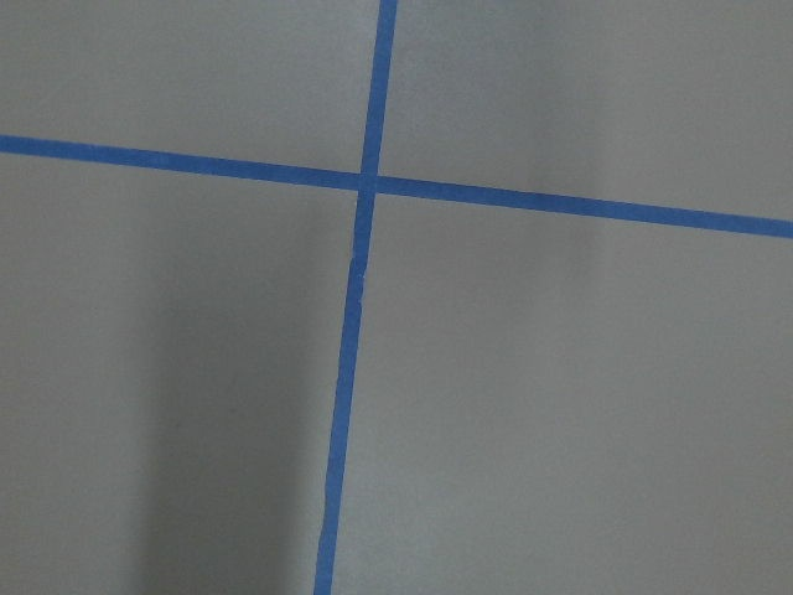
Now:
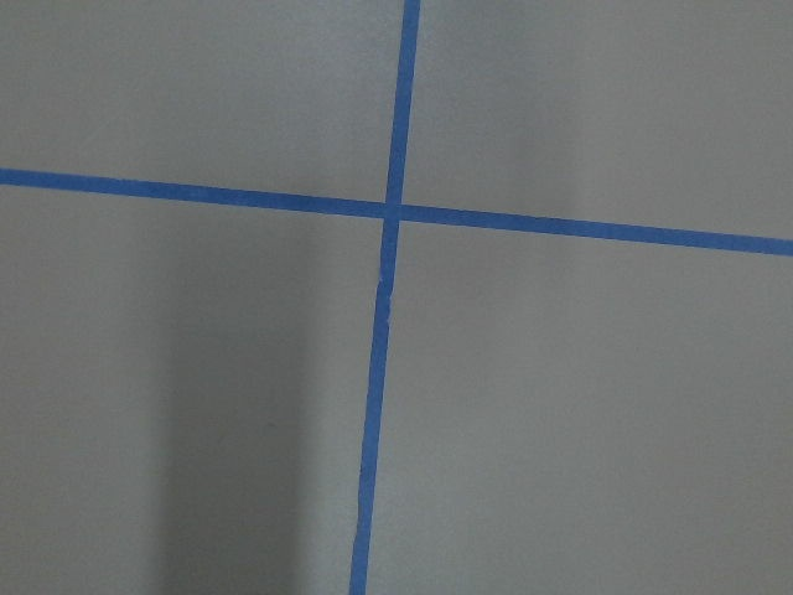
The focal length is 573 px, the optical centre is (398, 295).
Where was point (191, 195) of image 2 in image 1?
[152, 161]
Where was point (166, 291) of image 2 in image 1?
[123, 265]
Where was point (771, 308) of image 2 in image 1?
[777, 295]
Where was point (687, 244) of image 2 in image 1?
[686, 225]
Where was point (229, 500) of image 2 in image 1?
[187, 489]
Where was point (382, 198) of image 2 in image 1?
[357, 169]
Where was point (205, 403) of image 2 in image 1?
[162, 385]
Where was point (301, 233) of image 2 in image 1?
[269, 205]
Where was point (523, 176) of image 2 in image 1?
[510, 147]
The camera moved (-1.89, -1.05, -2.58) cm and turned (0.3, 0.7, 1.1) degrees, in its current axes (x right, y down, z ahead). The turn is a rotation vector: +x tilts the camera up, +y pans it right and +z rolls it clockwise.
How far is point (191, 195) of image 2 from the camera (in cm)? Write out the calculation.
Same point in image 1: (152, 161)
Lens distortion: small
With the camera's turn undone = (152, 161) rotated by (-0.3, -0.7, -1.1) degrees = (141, 168)
Shift in x = 141 - 191 = -50 px
Pixels from centre = 141 - 398 = -257 px
Depth = (focal length * move right - pixels from centre * move ahead) / shift = (573 * (-1.89) - (-257) * (-2.58)) / (-50) = (-1082.97 - 663.06) / (-50) = -1746.03 / (-50) = 34.9 cm
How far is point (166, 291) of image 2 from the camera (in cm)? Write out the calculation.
Same point in image 1: (123, 265)
Lens distortion: small
With the camera's turn undone = (123, 265) rotated by (-0.3, -0.7, -1.1) degrees = (114, 273)
Shift in x = 114 - 166 = -52 px
Pixels from centre = 114 - 398 = -284 px
Depth = (focal length * move right - pixels from centre * move ahead) / shift = (573 * (-1.89) - (-284) * (-2.58)) / (-52) = (-1082.97 - 732.72) / (-52) = -1815.69 / (-52) = 34.9 cm
